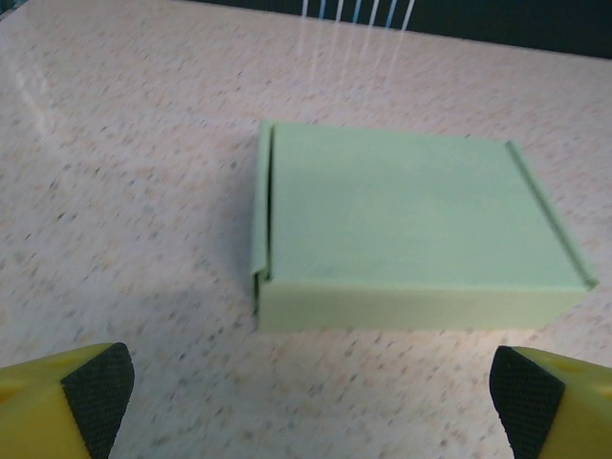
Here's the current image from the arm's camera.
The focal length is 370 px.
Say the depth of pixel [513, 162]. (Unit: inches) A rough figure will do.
8 in.
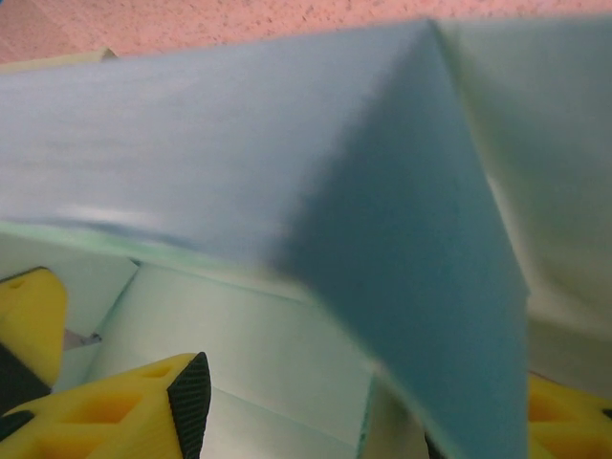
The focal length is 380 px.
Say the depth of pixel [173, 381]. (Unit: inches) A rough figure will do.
3 in.
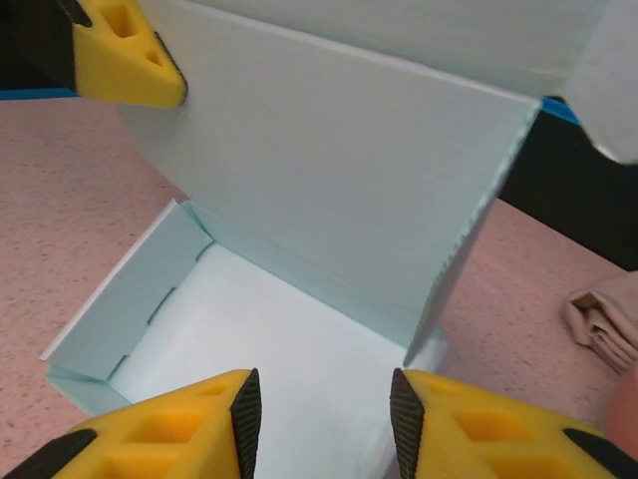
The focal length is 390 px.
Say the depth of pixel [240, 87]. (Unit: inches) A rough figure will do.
5 in.
